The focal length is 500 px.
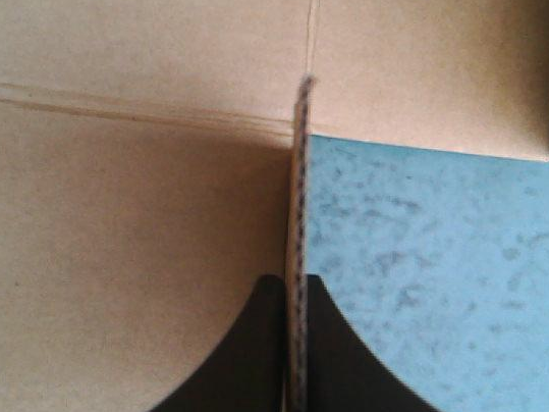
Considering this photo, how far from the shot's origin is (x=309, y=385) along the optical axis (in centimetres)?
7.8

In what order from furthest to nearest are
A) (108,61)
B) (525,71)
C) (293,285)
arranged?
(525,71) > (108,61) > (293,285)

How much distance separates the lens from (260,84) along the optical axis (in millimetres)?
154

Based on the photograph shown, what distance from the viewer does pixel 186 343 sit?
15.9cm

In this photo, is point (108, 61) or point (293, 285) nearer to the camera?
point (293, 285)

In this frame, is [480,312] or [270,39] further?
[480,312]

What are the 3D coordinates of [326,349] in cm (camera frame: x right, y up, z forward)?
(0.9, -2.4, 8.7)

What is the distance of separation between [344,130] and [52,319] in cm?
10.5

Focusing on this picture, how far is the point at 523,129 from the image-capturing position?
0.183 m

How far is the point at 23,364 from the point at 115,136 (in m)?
0.069

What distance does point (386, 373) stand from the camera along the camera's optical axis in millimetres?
80

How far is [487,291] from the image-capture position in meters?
0.191

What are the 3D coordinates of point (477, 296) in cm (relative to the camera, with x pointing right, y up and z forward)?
(7.6, -3.3, 19.0)

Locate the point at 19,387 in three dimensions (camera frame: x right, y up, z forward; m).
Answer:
(-0.072, -0.051, 0.148)

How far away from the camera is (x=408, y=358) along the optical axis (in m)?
0.185

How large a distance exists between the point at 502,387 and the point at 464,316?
3.5 cm

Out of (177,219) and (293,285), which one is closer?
(293,285)

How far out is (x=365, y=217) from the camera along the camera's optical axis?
0.563 ft

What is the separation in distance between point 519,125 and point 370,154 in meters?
0.060

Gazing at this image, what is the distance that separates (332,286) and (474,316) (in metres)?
0.060

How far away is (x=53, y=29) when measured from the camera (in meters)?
0.137

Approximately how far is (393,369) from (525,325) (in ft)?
0.190

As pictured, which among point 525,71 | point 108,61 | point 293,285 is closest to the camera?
point 293,285
